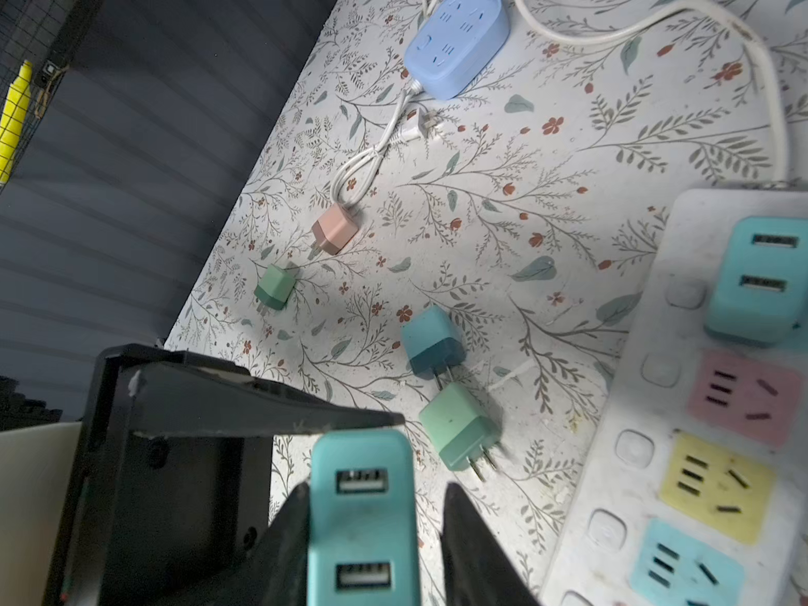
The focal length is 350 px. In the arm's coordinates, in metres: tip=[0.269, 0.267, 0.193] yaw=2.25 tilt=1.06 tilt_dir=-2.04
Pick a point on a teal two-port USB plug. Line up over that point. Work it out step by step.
Teal two-port USB plug: at (361, 527)
Going straight down, the gripper lands at: (373, 501)
Offset right in the image ≈ 0.008 m (measured in the arm's xy plane; from this camera angle, the point appears left of the landing spot)
Offset up in the image ≈ -0.005 m
Image right, in the arm's axes = (cos(yaw), sin(yaw)) = (cos(2.25), sin(2.25)) = (-0.628, 0.778)
Image up, in the arm's axes = (-sin(yaw), cos(yaw)) = (-0.778, -0.628)
Move = offset right × image right + offset up × image up = 0.008 × (-0.628, 0.778) + (-0.005) × (-0.778, -0.628) = (-0.001, 0.009) m
New position = tip + move = (0.269, 0.267) + (-0.001, 0.009) = (0.268, 0.276) m
Length of the move = √((-0.001)² + 0.009²) = 0.009 m
Already lined up (within 0.02 m)? 0.009 < 0.02, so yes
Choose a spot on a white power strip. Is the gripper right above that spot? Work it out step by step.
White power strip: at (705, 430)
Going straight down, the gripper lands at: (373, 501)
Offset right in the image ≈ 0.091 m
Offset up in the image ≈ 0.023 m
Image right, in the arm's axes = (cos(yaw), sin(yaw)) = (cos(2.25), sin(2.25)) = (-0.628, 0.778)
Image up, in the arm's axes = (-sin(yaw), cos(yaw)) = (-0.778, -0.628)
Move = offset right × image right + offset up × image up = 0.091 × (-0.628, 0.778) + 0.023 × (-0.778, -0.628) = (-0.075, 0.056) m
New position = tip + move = (0.269, 0.267) + (-0.075, 0.056) = (0.194, 0.323) m
Length of the move = √((-0.075)² + 0.056²) = 0.094 m
Lined up (within 0.02 m)? 0.094 ≥ 0.02, so no
